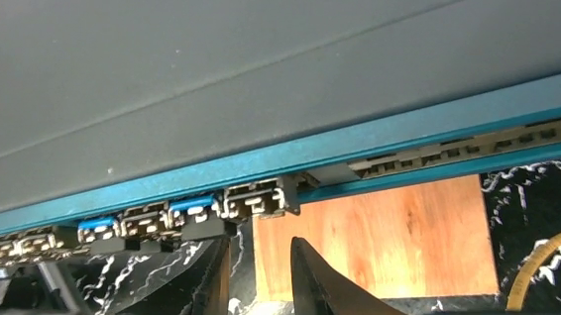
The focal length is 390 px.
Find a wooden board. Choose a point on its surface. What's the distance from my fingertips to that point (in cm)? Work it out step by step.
Where the fingertips would meet: at (260, 245), depth ≈ 14.9 cm
Wooden board: at (406, 242), depth ≈ 34.2 cm
Ahead = object depth - fingertip depth = 34.2 - 14.9 = 19.3 cm
Right of the fingertips ≈ 12.7 cm
Down from the fingertips ≈ 2.3 cm
Total distance = √(ahead² + right² + down²) = √(19.3² + 12.7² + 2.3²) = 23.2 cm
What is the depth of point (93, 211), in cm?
9.0
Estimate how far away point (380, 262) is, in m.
0.35
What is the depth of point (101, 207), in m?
0.09
